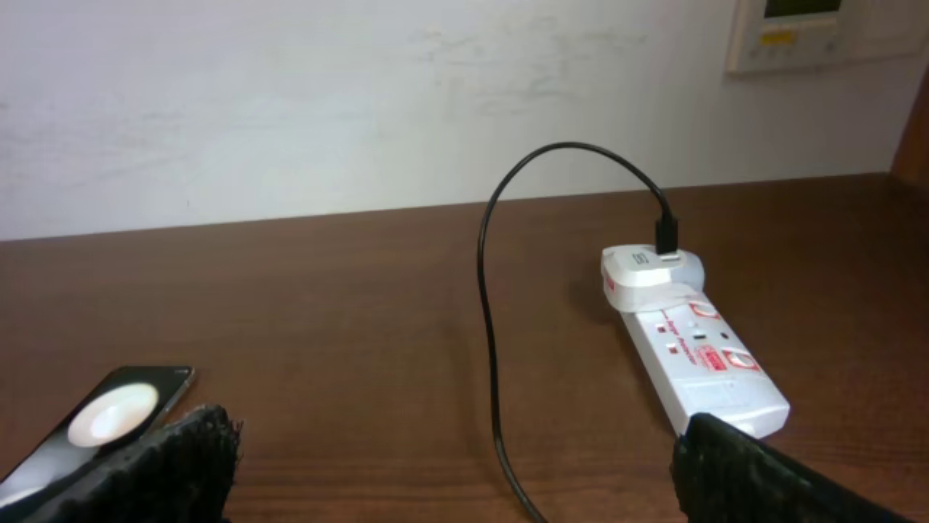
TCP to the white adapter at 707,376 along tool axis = 16.7 cm.
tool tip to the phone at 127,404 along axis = 19.4 cm.
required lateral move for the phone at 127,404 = Left.
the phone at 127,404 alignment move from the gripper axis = 24.6 cm left, then 16.8 cm down.
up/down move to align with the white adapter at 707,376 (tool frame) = 11.9 cm down.
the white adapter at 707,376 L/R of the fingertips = Right.
